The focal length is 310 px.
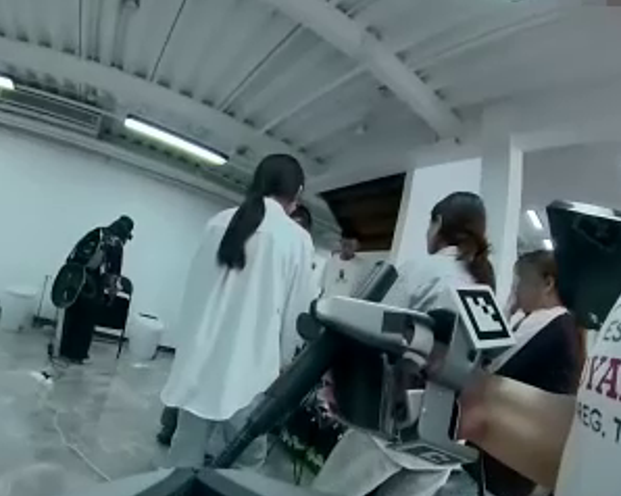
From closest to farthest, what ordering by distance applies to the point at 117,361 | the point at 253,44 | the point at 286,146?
the point at 253,44 → the point at 117,361 → the point at 286,146

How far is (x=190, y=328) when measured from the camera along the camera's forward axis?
35.88 inches

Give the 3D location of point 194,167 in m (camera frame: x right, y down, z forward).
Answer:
(-1.630, -1.249, 4.500)

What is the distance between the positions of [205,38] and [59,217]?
2.886 meters

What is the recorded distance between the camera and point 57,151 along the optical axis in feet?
10.613

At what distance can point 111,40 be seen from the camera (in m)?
2.178

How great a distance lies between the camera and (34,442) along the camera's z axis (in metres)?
0.957

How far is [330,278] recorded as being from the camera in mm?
3321

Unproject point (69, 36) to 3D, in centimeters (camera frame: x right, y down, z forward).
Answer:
(-185.5, -203.2, 205.9)

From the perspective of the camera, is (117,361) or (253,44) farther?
(117,361)

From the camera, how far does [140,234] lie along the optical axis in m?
3.978

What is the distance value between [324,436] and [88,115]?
4213 mm

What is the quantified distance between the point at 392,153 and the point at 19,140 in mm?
4345

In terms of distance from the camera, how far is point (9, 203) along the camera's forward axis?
2.791 m

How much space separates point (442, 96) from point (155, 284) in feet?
12.991

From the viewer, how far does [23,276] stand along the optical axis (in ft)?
9.445

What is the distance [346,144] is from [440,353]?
341.2 cm

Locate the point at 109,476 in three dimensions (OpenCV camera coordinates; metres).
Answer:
(-0.908, 1.120, 1.044)

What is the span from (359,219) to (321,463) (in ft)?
9.261

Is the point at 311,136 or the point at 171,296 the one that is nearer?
the point at 311,136

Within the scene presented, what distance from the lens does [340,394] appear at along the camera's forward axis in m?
0.289

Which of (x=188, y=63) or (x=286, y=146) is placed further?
(x=286, y=146)

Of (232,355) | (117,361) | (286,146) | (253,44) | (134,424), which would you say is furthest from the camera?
(286,146)
